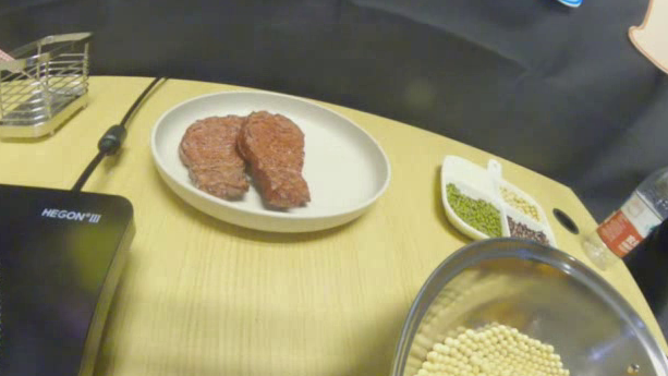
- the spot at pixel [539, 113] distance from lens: 577 millimeters
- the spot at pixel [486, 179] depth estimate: 436 millimeters
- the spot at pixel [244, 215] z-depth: 224 millimeters
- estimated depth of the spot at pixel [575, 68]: 513 millimeters
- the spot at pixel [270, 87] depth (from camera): 526 millimeters
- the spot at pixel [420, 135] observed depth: 527 millimeters
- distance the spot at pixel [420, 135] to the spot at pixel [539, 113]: 275 millimeters
